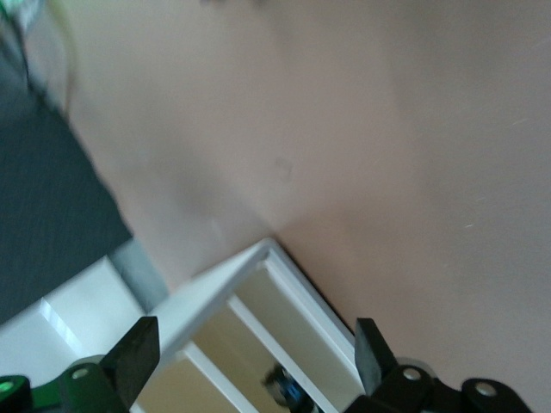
[request] What depth would a depth sensor at the camera report for the surface at (237, 252)?
[reply] 0.497 metres
[request] In this picture, how far from the camera is the surface at (204, 118)?
[reply] 0.377 metres
[request] If you stretched a string from the surface at (237, 252) straight to the surface at (529, 251), how long would it be?
[reply] 0.356 metres
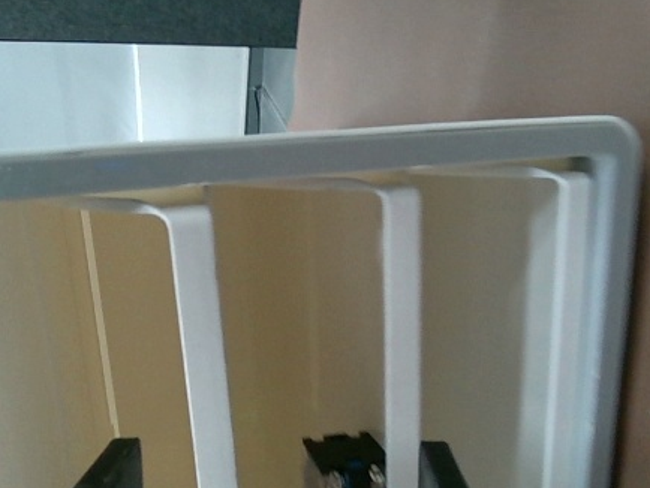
[request] What depth would a depth sensor at the camera report for the surface at (358, 380)?
[reply] 0.228 metres
[request] In this picture, how far from the camera is the surface at (361, 41)?
[reply] 0.453 metres
[request] If you stretched a string from the surface at (334, 32) straight to the surface at (11, 177), how long would it be?
[reply] 0.409 metres
